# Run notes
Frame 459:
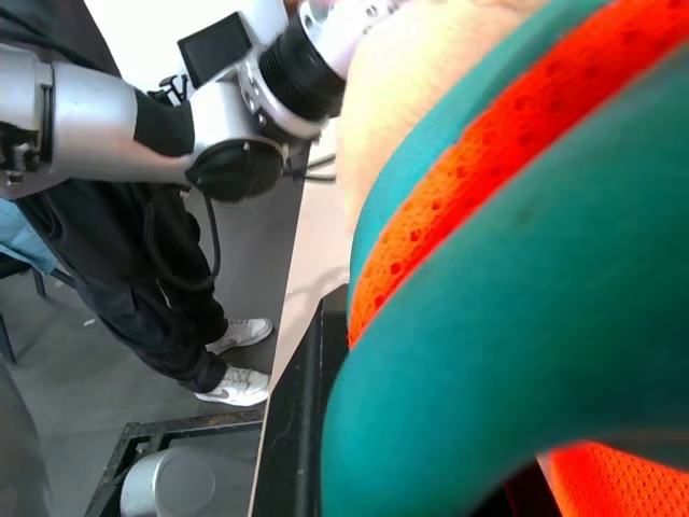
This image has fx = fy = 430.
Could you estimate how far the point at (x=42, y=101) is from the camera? 228 mm or so.
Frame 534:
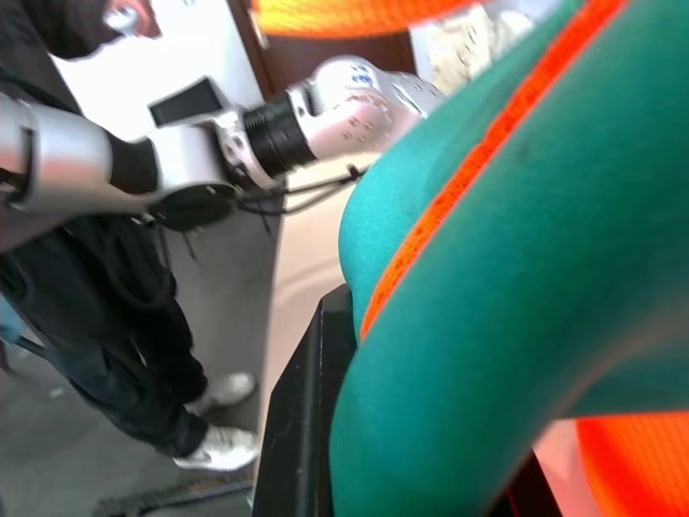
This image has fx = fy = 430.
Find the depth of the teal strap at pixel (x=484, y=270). Looks like 46 mm.
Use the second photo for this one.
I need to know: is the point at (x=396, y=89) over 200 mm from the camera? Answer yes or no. yes
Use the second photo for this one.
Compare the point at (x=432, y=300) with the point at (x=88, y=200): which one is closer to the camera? Looks like the point at (x=432, y=300).
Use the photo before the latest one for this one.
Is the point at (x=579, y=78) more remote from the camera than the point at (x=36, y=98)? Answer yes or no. no
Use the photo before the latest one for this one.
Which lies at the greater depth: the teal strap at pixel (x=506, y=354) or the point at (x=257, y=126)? I'd go with the point at (x=257, y=126).
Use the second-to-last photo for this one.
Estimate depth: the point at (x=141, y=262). Around 822 mm.
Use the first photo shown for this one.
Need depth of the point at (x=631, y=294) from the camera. It's 43 mm away.
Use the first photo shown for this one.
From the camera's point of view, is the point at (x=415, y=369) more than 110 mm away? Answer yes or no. no
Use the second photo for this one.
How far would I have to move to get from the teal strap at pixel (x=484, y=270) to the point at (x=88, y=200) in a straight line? It comes to 306 mm.
